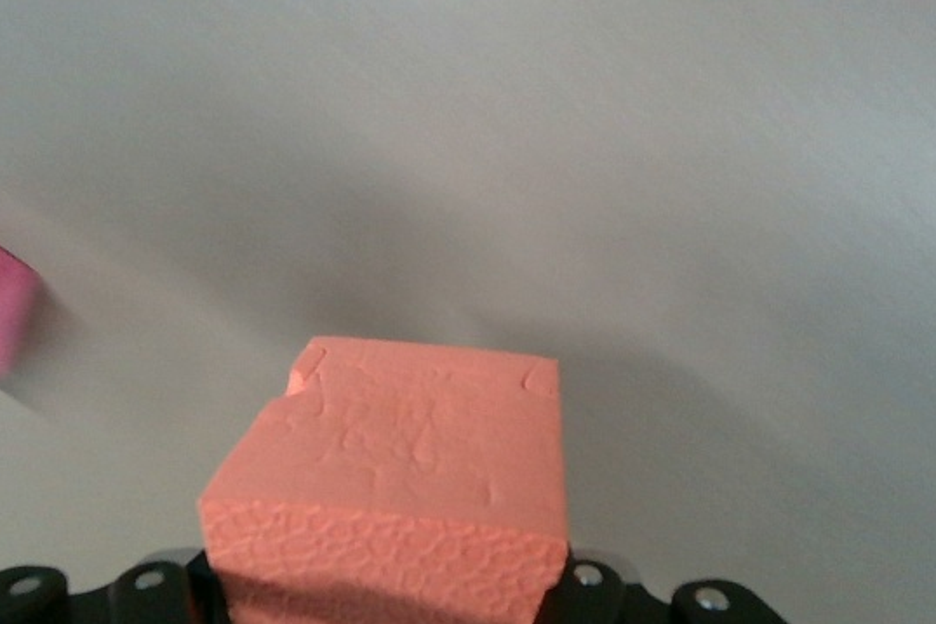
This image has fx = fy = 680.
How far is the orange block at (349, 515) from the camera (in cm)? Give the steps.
True size ≈ 6.1 cm
Edges: (200, 515), (566, 515)
Apparent size = 566 - 200 = 366 px
Distance = focal length × true size / apparent size = 680 × 6.1 / 366 = 11.3 cm
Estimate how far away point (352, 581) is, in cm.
11.3
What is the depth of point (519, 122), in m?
0.227
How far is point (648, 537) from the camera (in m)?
0.263
